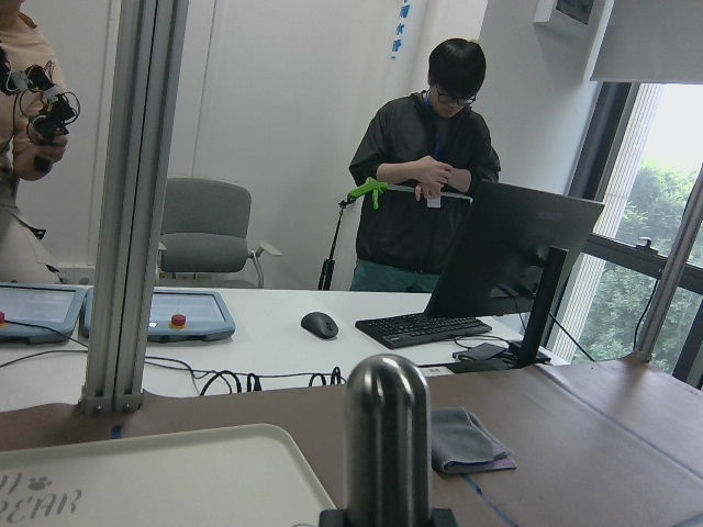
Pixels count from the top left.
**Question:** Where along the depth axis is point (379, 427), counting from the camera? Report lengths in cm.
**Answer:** ~13.4cm

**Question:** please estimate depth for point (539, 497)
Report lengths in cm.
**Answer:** ~70.8cm

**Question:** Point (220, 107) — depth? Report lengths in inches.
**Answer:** ~96.5in

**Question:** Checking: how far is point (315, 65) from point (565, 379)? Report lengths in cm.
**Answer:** ~201.0cm

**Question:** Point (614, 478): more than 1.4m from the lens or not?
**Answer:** no

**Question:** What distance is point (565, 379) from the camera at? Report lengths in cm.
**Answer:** ~117.8cm

